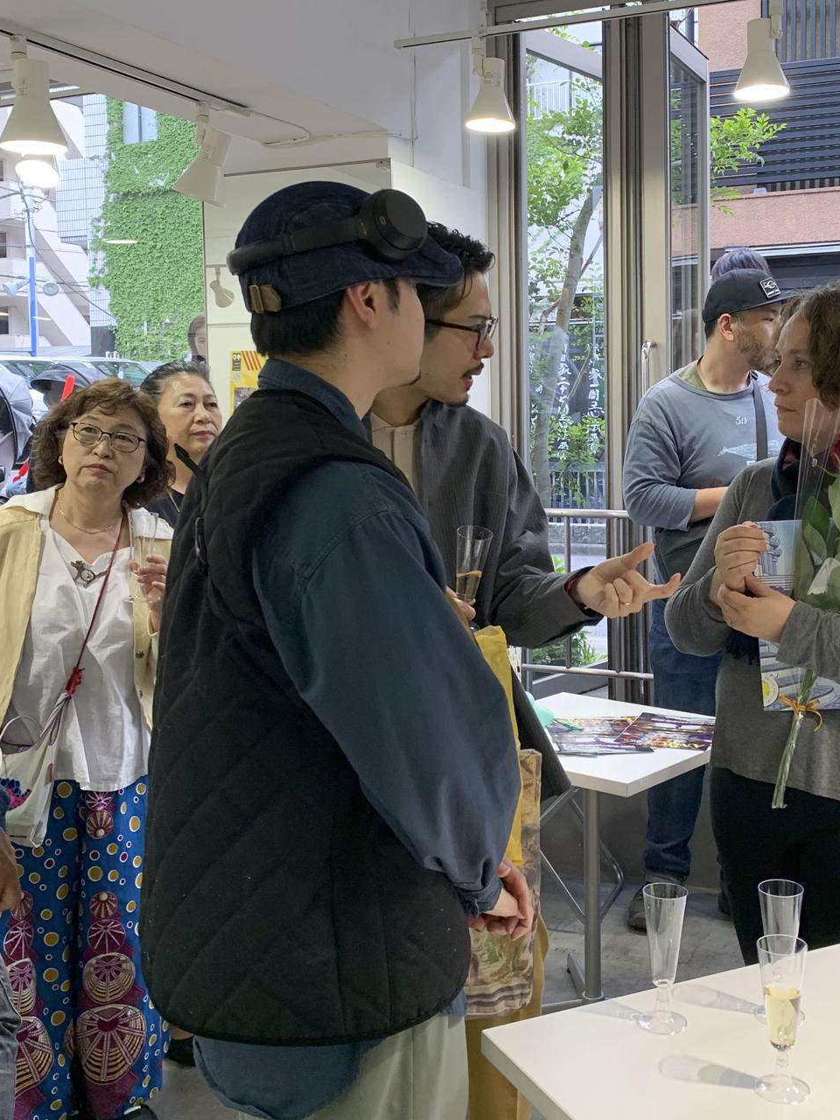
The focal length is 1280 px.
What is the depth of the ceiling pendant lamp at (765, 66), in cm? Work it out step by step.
Edges: (752, 19), (772, 101)
True size: about 26.4 cm
Size in the image = sqrt((772 - 752)^2 + (101 - 19)^2) = 84 px
Distance from the camera = focal length * true size / size in the image = 1280 * 26.4 / 84 = 402.3 cm
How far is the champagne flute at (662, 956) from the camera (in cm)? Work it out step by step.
Edges: (662, 881), (662, 1035)
True size: about 19.2 cm
Size in the image = 1035 - 881 = 154 px
Distance from the camera = focal length * true size / size in the image = 1280 * 19.2 / 154 = 159.6 cm
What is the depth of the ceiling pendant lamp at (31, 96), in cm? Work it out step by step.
Edges: (20, 39), (6, 151)
True size: about 33.0 cm
Size in the image = sqrt((20 - 6)^2 + (151 - 39)^2) = 113 px
Distance from the camera = focal length * true size / size in the image = 1280 * 33.0 / 113 = 373.8 cm
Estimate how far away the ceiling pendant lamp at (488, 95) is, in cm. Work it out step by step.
Edges: (490, 56), (489, 134)
True size: about 27.3 cm
Size in the image = sqrt((490 - 489)^2 + (134 - 56)^2) = 78 px
Distance from the camera = focal length * true size / size in the image = 1280 * 27.3 / 78 = 448.0 cm
